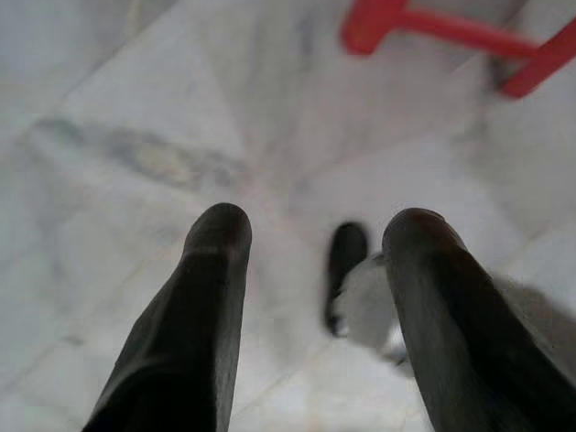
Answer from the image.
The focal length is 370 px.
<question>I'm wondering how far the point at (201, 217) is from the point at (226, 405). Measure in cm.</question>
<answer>Straight line: 4.6 centimeters.</answer>
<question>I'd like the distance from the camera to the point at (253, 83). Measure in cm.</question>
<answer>Depth: 65.8 centimeters.</answer>
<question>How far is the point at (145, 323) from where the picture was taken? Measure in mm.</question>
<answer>65 millimeters from the camera.</answer>
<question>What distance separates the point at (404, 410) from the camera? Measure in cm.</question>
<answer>About 66.9 centimeters from the camera.</answer>
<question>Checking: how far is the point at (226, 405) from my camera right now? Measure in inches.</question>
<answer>2.8 inches from the camera.</answer>
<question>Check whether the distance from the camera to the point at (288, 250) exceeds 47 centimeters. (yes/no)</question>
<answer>Yes.</answer>
